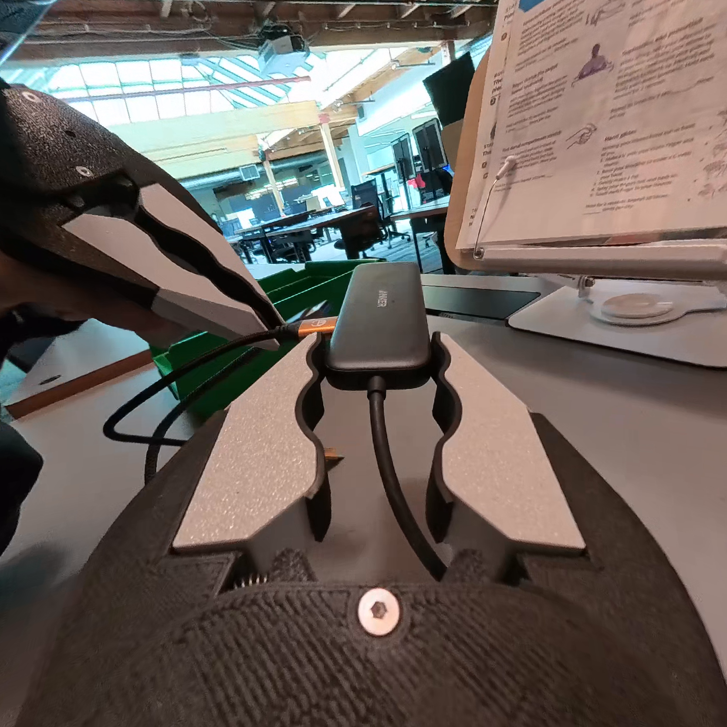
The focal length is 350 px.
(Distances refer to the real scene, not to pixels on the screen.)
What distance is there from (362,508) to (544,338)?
274 millimetres

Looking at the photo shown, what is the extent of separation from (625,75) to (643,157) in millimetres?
69

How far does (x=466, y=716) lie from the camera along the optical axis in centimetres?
4.0

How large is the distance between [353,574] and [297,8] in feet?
22.59

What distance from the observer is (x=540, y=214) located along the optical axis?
0.30 m

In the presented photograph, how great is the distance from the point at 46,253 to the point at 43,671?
0.15 metres

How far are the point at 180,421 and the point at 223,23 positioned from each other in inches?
242.93

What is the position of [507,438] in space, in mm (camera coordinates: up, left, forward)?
(-18, -35, 82)

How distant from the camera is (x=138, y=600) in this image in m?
0.06

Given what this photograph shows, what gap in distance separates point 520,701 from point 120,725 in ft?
0.15

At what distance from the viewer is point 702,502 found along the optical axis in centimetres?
17.8

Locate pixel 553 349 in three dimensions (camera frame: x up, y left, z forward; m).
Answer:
(0.014, -0.198, 0.352)

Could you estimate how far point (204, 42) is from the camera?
14.968 ft

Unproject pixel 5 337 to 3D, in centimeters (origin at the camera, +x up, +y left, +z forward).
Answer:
(1.4, 19.8, 20.6)

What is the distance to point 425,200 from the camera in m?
4.41

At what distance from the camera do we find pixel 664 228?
9.01 inches

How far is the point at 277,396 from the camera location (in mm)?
98

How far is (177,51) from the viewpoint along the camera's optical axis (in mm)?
4414
